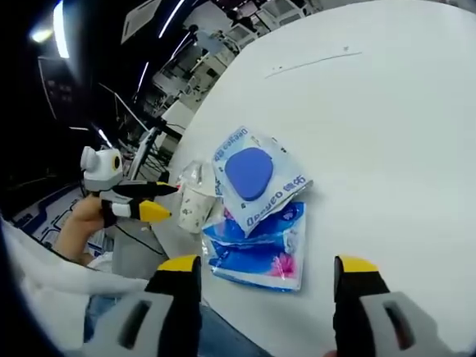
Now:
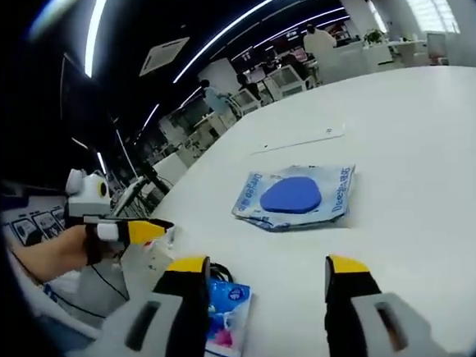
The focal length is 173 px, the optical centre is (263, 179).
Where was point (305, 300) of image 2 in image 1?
[360, 208]
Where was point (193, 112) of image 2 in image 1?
[186, 59]
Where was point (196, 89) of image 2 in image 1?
[184, 36]
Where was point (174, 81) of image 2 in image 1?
[159, 36]
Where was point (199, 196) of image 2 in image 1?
[219, 128]
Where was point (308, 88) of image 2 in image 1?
[306, 15]
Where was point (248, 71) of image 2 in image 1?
[236, 8]
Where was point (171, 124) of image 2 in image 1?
[165, 76]
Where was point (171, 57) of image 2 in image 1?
[151, 14]
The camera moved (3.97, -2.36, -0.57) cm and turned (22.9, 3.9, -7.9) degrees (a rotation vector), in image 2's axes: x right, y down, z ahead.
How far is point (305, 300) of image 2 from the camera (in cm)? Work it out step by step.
Same point in image 1: (360, 208)
Lens distortion: too large to triangulate
Depth ≈ 15.0 cm
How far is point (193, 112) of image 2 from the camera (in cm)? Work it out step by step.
Same point in image 1: (186, 59)
Lens distortion: too large to triangulate
Depth ≈ 494.0 cm
